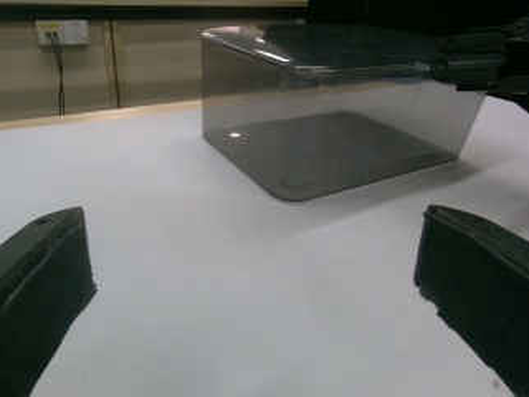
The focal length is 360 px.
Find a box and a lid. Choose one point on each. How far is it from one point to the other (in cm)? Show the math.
Box: pixel (331, 118), depth ≈ 24.8 cm
Lid: pixel (313, 48), depth ≈ 27.1 cm
Difference across the image ≈ 5.8 cm
Depth difference = 27.1 − 24.8 = 2.3 cm
Total distance = √(difference across the image² + depth difference²) = √(5.8² + 2.3²) = 6.2 cm
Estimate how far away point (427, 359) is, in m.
0.17
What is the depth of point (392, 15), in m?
1.36
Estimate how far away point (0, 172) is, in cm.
30.3
